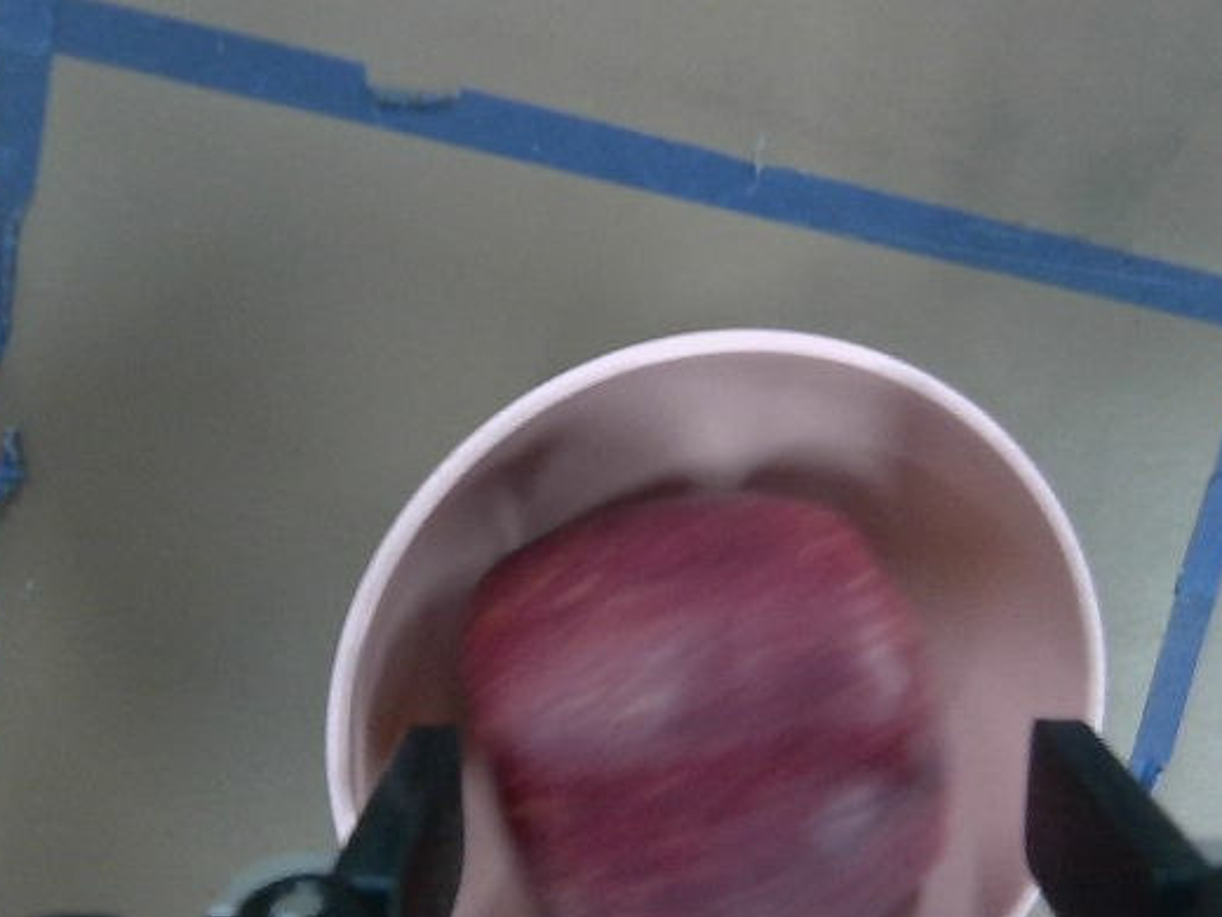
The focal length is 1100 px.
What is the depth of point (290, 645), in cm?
20.6
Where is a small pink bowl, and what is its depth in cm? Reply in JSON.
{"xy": [788, 412], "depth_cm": 18.3}
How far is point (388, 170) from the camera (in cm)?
19.3
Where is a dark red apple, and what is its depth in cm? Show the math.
Pixel: (703, 708)
Opposite edges: (507, 816), (922, 659)
Span in pixels = √((922 − 507)² + (816 − 659)²) = 444 px
Physical span ≈ 6.7 cm
Distance = focal length × physical span / span in pixels = 1100 × 6.7 / 444 = 16.6 cm
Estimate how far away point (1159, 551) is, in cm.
23.6
